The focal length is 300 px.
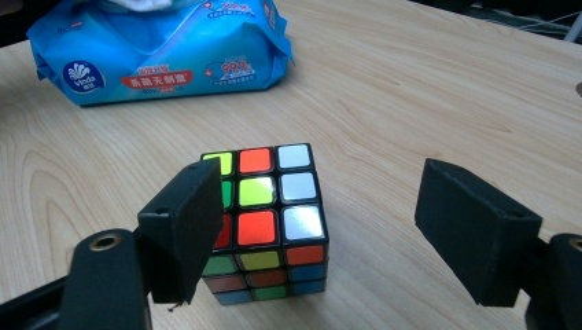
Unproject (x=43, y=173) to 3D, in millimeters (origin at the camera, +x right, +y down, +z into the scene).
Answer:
(-185, 6, 222)

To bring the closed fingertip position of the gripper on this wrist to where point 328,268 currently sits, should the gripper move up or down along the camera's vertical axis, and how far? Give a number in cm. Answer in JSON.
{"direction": "down", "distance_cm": 4.8}

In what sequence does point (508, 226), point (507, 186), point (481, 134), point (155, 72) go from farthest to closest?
point (155, 72)
point (481, 134)
point (507, 186)
point (508, 226)

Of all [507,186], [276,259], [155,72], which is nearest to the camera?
[276,259]

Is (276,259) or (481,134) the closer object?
(276,259)

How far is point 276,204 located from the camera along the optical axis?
12.5 centimetres

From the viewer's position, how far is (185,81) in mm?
258

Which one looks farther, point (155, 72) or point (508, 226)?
point (155, 72)

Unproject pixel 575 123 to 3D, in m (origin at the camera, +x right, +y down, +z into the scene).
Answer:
(0.223, -0.033, 0.231)

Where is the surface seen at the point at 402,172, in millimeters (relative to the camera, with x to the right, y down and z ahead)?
(78, 5, 206)

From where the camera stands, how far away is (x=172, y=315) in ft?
0.492

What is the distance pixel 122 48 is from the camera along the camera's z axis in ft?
0.787

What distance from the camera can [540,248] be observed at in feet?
0.215

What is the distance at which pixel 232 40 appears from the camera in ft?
0.790

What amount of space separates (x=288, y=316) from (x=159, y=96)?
22.0 centimetres

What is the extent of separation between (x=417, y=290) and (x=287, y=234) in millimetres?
85

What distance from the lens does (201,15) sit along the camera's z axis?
9.46 inches

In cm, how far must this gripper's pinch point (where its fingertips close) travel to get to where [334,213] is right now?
7.9

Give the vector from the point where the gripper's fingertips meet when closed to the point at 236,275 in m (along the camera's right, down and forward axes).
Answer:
(-0.031, 0.037, 0.011)

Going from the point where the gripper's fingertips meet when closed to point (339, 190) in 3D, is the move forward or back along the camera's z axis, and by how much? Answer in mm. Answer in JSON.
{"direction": "forward", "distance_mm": 86}

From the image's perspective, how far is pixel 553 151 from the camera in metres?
0.212

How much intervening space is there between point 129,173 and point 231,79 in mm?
115

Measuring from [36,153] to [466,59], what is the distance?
401 mm

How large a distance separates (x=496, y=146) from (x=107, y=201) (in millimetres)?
279

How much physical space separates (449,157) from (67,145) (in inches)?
11.74

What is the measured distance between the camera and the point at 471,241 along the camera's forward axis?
0.246ft

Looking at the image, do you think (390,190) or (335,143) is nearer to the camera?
(390,190)
